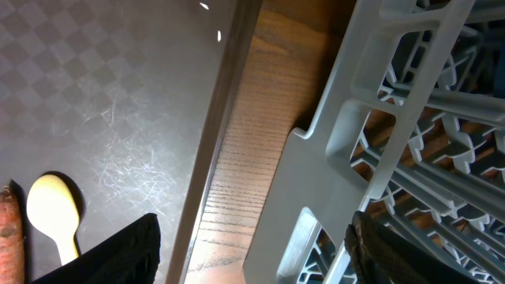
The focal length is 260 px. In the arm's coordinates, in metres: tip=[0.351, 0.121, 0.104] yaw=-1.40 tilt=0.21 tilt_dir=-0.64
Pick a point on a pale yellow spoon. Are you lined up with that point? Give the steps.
Pale yellow spoon: pixel (51, 209)
Spot straight below the gripper: (228, 145)
Offset right in the picture ≈ -0.135 m
Offset up in the picture ≈ -0.043 m
Picture right, in the arm's axes = (cos(yaw), sin(yaw)) = (cos(-1.40), sin(-1.40)) = (0.170, -0.985)
Picture up, in the arm's axes = (-sin(yaw), cos(yaw)) = (0.985, 0.170)
Move = offset right · picture right + offset up · picture up = -0.135 · (0.170, -0.985) + (-0.043) · (0.985, 0.170) = (-0.065, 0.126) m
New position = tip + move = (0.351, 0.121) + (-0.065, 0.126) = (0.286, 0.247) m
Distance to move = √((-0.065)² + 0.126²) = 0.142 m
Lined up (within 0.02 m)? 0.142 ≥ 0.02, so no
